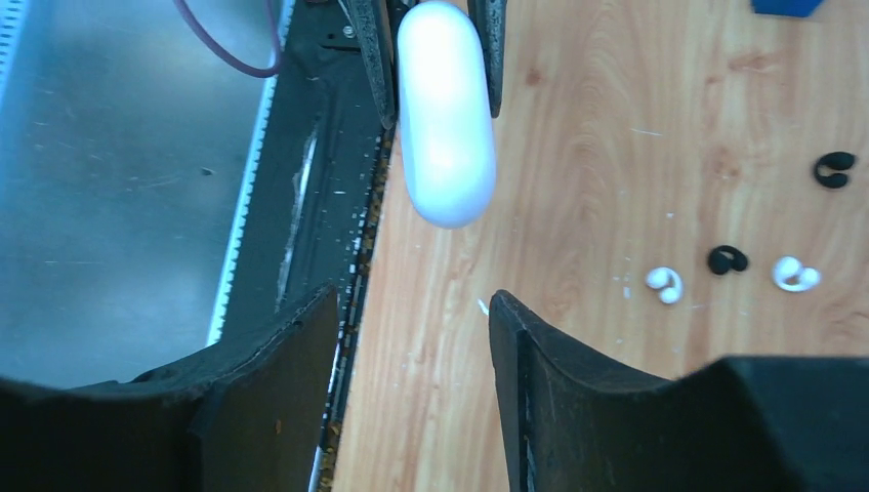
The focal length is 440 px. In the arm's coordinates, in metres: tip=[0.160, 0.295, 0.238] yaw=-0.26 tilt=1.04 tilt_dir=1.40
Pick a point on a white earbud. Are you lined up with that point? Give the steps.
White earbud: at (662, 276)
Spot straight below the gripper: (466, 307)
Error right in the picture ≈ 0.151 m
Error up in the picture ≈ 0.021 m
Picture right, in the arm's axes = (cos(yaw), sin(yaw)) = (cos(-0.26), sin(-0.26)) = (0.966, -0.257)
Picture up, in the arm's axes = (-sin(yaw), cos(yaw)) = (0.257, 0.966)
Move = error right × picture right + error up × picture up = 0.151 × (0.966, -0.257) + 0.021 × (0.257, 0.966) = (0.151, -0.019) m
New position = tip + move = (0.160, 0.295) + (0.151, -0.019) = (0.311, 0.276) m
Length of the move = √(0.151² + (-0.019)²) = 0.152 m
Lined up (within 0.02 m)? 0.152 ≥ 0.02, so no
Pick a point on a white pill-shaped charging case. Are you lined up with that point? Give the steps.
White pill-shaped charging case: at (445, 117)
Spot straight below the gripper: (466, 307)
Error right in the picture ≈ 0.017 m, after correcting for the viewing angle (in raw pixels, the point is left of the landing spot)
Error up in the picture ≈ 0.044 m
Picture right, in the arm's axes = (cos(yaw), sin(yaw)) = (cos(-0.26), sin(-0.26)) = (0.966, -0.257)
Picture up, in the arm's axes = (-sin(yaw), cos(yaw)) = (0.257, 0.966)
Move = error right × picture right + error up × picture up = 0.017 × (0.966, -0.257) + 0.044 × (0.257, 0.966) = (0.028, 0.038) m
New position = tip + move = (0.160, 0.295) + (0.028, 0.038) = (0.188, 0.333) m
Length of the move = √(0.028² + 0.038²) = 0.047 m
Lined up (within 0.02 m)? 0.047 ≥ 0.02, so no
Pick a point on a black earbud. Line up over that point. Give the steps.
Black earbud: at (726, 258)
Spot straight below the gripper: (466, 307)
Error right in the picture ≈ 0.196 m
Error up in the picture ≈ 0.034 m
Picture right, in the arm's axes = (cos(yaw), sin(yaw)) = (cos(-0.26), sin(-0.26)) = (0.966, -0.257)
Picture up, in the arm's axes = (-sin(yaw), cos(yaw)) = (0.257, 0.966)
Move = error right × picture right + error up × picture up = 0.196 × (0.966, -0.257) + 0.034 × (0.257, 0.966) = (0.198, -0.018) m
New position = tip + move = (0.160, 0.295) + (0.198, -0.018) = (0.358, 0.277) m
Length of the move = √(0.198² + (-0.018)²) = 0.199 m
Lined up already (within 0.02 m)? 0.199 ≥ 0.02, so no
